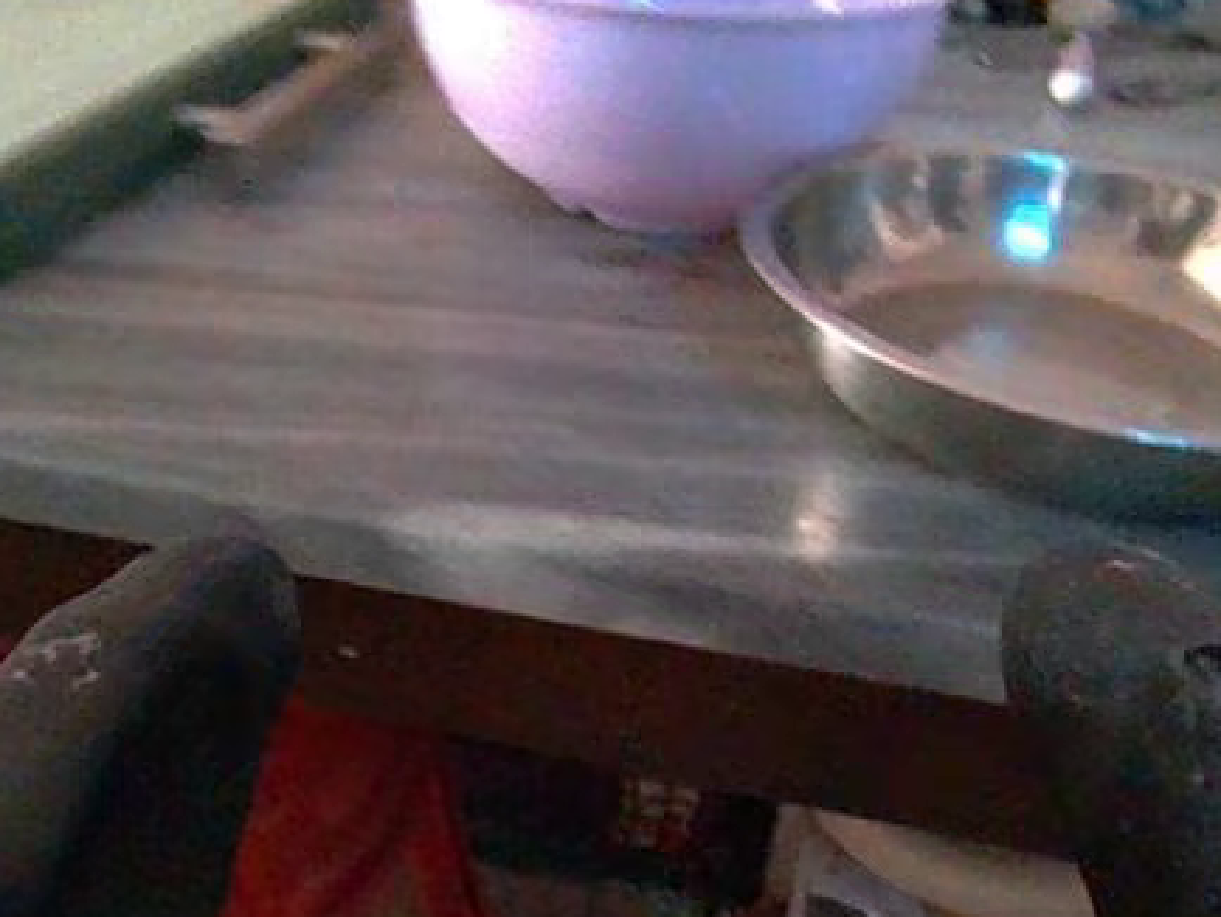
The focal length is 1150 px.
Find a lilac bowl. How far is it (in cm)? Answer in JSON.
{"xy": [651, 57], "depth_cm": 24.9}
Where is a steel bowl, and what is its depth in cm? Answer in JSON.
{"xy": [1095, 338], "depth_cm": 26.0}
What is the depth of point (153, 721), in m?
0.070
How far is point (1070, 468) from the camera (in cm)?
19.9
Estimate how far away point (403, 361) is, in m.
0.248
